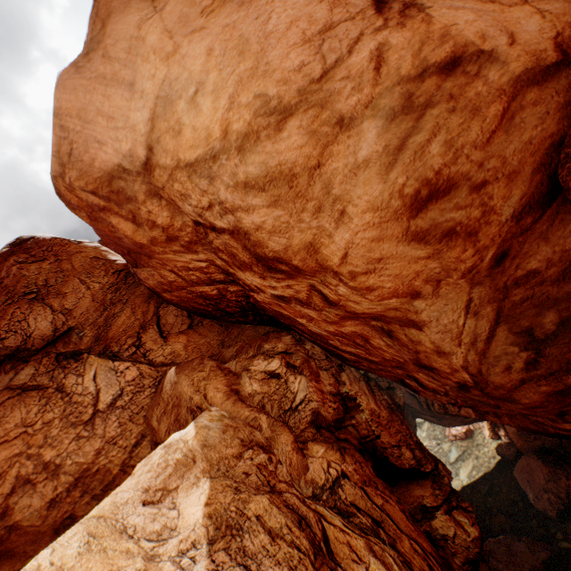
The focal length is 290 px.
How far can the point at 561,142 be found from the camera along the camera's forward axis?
6.39 metres

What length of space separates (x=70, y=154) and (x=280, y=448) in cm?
1185

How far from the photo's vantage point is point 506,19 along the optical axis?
6.39 m

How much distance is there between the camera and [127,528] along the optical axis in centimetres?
677

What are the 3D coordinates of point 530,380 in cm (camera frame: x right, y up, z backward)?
(698, -271, -814)

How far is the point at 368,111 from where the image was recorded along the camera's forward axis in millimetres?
6656

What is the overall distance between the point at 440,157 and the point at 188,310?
52.3 feet

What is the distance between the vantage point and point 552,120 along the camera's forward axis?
20.3ft

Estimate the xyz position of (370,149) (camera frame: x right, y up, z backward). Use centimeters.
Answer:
(201, 321, -673)

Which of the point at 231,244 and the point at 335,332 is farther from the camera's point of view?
the point at 335,332

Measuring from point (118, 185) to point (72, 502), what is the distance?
12.5 m

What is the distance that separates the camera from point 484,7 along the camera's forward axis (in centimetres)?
652

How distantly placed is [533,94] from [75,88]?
12.1 metres

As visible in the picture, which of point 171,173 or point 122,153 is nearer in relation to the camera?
point 171,173

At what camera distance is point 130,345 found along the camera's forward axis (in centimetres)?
1578

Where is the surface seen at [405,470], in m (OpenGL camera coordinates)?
(5.06, -7.81, -12.04)

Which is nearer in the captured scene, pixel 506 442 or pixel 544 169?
pixel 544 169

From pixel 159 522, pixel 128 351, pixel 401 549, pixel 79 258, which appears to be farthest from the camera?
pixel 79 258

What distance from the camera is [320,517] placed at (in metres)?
7.85

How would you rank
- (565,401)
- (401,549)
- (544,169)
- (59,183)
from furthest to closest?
(59,183)
(565,401)
(401,549)
(544,169)

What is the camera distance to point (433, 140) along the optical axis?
621cm

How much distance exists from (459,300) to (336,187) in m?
4.63

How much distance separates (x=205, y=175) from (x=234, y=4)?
13.9ft
